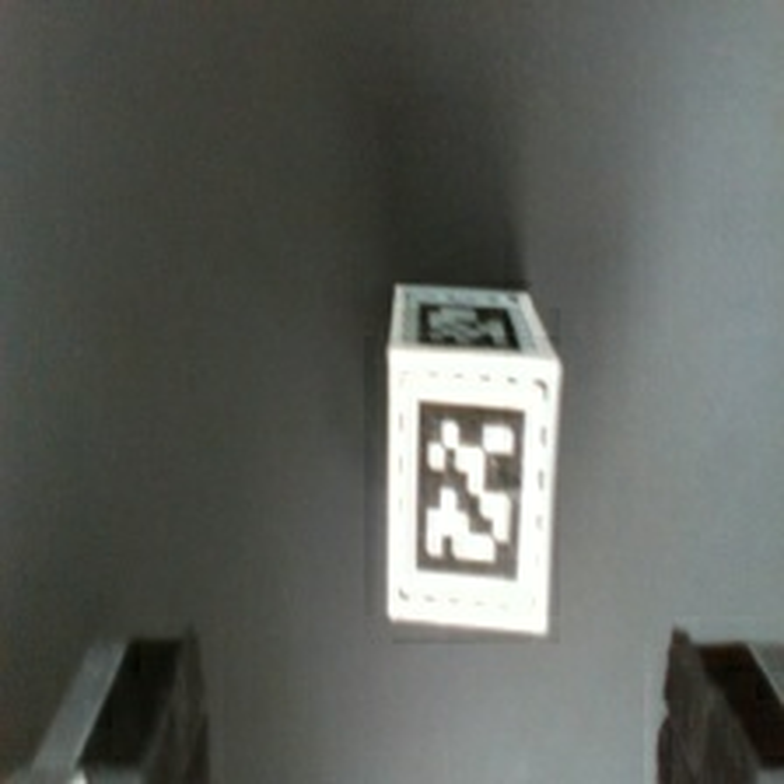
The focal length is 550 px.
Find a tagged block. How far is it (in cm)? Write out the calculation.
Position in the image: (474, 376)
Edge pixels: (390, 460), (554, 460)
Span in the image = 554 − 390 = 164 px
Actual span ≈ 3.0 cm
Distance from the camera = focal length × actual span ÷ span in the image = 550 × 3.0 ÷ 164 = 10.1 cm
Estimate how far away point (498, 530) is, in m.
0.104
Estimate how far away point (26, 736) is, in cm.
15.3
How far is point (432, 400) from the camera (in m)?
0.101
